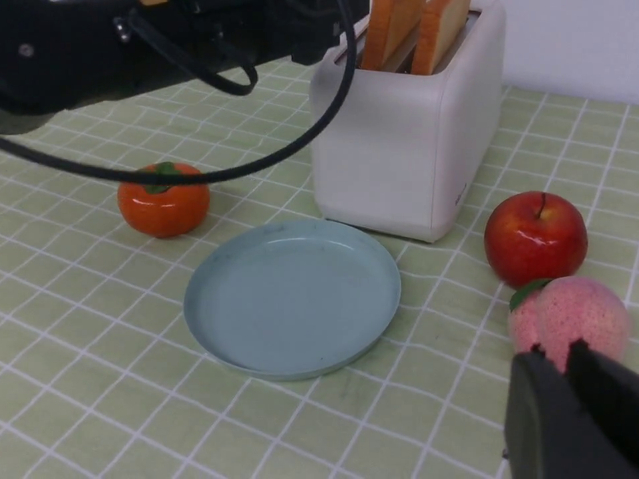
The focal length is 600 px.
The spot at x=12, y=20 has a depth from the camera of 300 mm.
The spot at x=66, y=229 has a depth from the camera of 648 mm.
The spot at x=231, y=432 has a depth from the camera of 432 mm.
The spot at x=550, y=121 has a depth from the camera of 715 mm.
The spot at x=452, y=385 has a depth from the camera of 441 mm.
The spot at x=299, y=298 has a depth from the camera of 525 mm.
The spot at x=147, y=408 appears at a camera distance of 455 mm.
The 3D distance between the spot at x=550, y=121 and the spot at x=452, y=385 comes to 407 mm.
